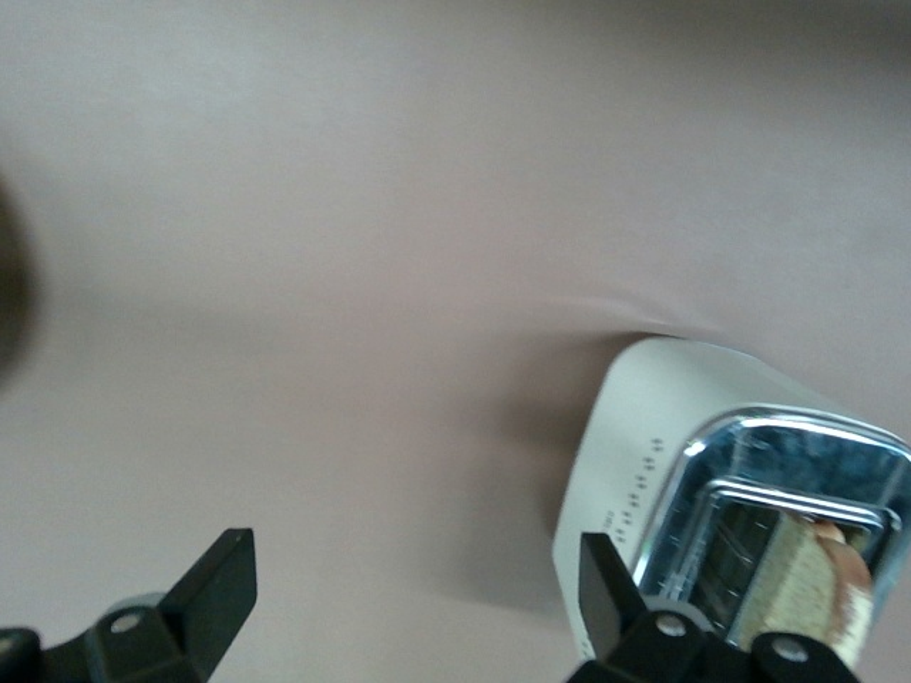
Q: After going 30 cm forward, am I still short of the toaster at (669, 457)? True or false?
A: False
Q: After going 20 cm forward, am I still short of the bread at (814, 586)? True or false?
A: False
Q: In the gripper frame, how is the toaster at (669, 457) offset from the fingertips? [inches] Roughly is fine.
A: Right: 5 in, down: 1 in, forward: 6 in
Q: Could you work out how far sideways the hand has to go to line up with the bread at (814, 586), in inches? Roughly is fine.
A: Right: 8 in
